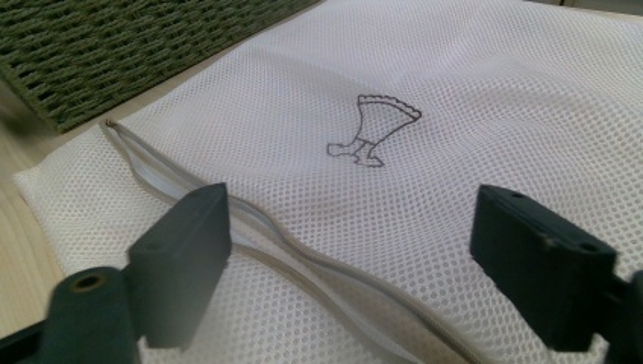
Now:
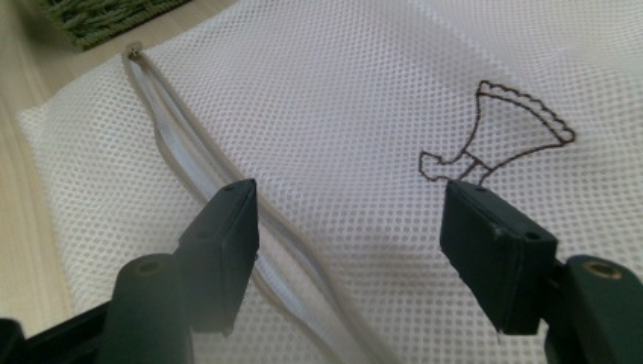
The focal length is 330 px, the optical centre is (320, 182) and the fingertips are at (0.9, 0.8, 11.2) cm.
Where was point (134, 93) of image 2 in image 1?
[111, 145]
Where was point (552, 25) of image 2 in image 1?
[397, 59]
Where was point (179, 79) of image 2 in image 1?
[146, 133]
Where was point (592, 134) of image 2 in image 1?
[429, 110]
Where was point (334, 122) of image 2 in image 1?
[265, 138]
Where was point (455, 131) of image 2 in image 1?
[348, 128]
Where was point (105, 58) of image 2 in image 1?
[84, 130]
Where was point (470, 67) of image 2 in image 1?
[350, 89]
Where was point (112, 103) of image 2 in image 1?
[92, 157]
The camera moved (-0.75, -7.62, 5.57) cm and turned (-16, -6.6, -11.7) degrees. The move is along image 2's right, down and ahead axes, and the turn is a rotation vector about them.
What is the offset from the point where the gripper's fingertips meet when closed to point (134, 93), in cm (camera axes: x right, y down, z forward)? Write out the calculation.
In image 1: (111, 145)
Lens distortion: small
Corrected for the turn = (111, 145) rotated by (16, 6.6, 11.7) degrees = (166, 12)
Parallax in y = 12 - 93 = -81 px
Pixels from centre = 12 - 182 = -170 px
Depth = (focal length * move down - pixels from centre * move ahead) / parallax = (330 * (-7.62) - (-170) * 5.57) / (-81) = (-2514.6 - (-946.9)) / (-81) = -1567.7 / (-81) = 19.4 cm
Right of the camera ~ -11.1 cm
Down from the camera ~ -5.3 cm
Offset = (right, down, depth) - fingertips = (-11.1, -5.3, 19.4) - (0.9, 0.8, 11.2) = (-12.0, -6.1, 8.2) cm
Would the fingertips close on that exact spot? no
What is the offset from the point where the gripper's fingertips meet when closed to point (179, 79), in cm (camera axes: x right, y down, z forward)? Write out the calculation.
In image 1: (146, 133)
Lens distortion: small
Corrected for the turn = (146, 133) rotated by (16, 6.6, 11.7) degrees = (201, 4)
Parallax in y = 4 - 79 = -75 px
Pixels from centre = 4 - 182 = -178 px
Depth = (focal length * move down - pixels from centre * move ahead) / parallax = (330 * (-7.62) - (-178) * 5.57) / (-75) = (-2514.6 - (-991.46)) / (-75) = -1523.14 / (-75) = 20.3 cm
Right of the camera = (x - centre x) * depth / focal length = (179 - 320) * 20.3 / 330 = -8.7 cm
Down from the camera = (y - centre y) * depth / focal length = (79 - 182) * 20.3 / 330 = -6.3 cm
Offset = (right, down, depth) - fingertips = (-8.7, -6.3, 20.3) - (0.9, 0.8, 11.2) = (-9.6, -7.1, 9.1) cm
Would the fingertips close on that exact spot? no
